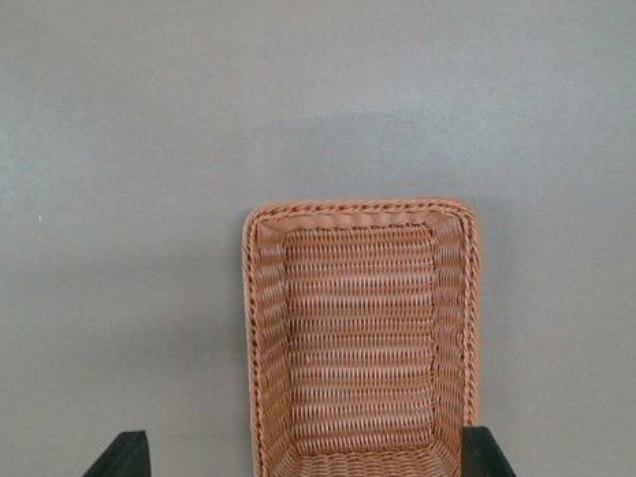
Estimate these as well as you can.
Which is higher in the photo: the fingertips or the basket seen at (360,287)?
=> The basket seen at (360,287).
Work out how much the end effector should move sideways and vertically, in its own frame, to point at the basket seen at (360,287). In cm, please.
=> Right by 3.6 cm, down by 3.9 cm.
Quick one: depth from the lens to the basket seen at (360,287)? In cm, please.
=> Around 60.0 cm.
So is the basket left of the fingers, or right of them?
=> Right.
